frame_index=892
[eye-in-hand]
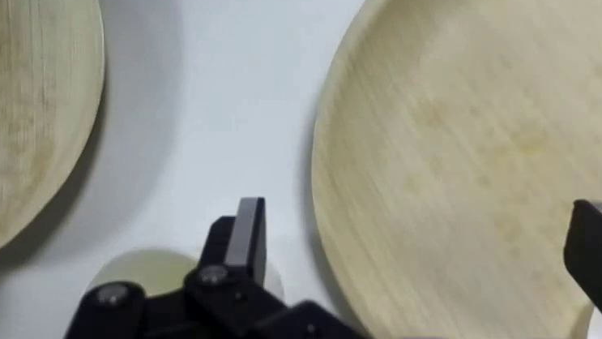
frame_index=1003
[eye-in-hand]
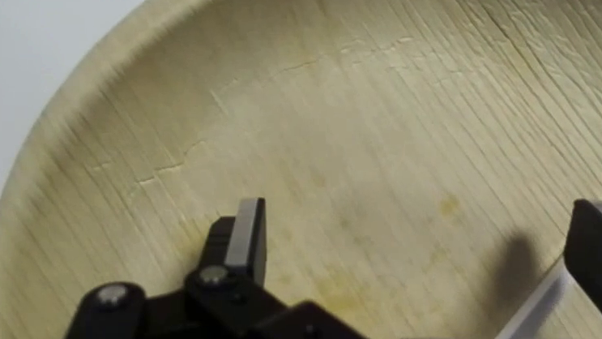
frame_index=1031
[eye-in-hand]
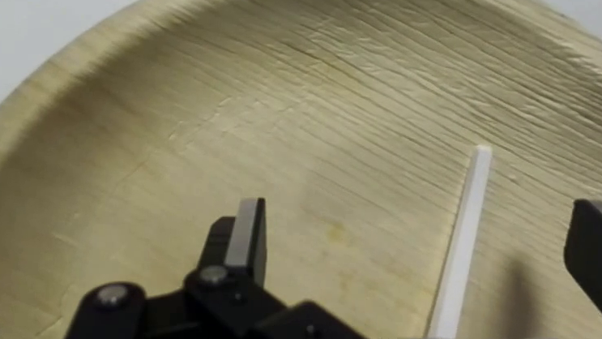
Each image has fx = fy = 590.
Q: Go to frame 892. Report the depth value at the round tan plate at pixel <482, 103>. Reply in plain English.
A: Maybe 0.282 m.
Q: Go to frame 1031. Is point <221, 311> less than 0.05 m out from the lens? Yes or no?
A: no
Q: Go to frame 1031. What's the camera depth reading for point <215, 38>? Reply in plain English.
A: It's 0.167 m away.
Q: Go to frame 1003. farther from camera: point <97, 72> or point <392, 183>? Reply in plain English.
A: It would be point <392, 183>.
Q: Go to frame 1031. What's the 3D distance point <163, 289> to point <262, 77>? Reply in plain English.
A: It comes to 0.070 m.
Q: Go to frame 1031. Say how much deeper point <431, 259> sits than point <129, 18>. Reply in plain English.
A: I'd say 0.034 m.
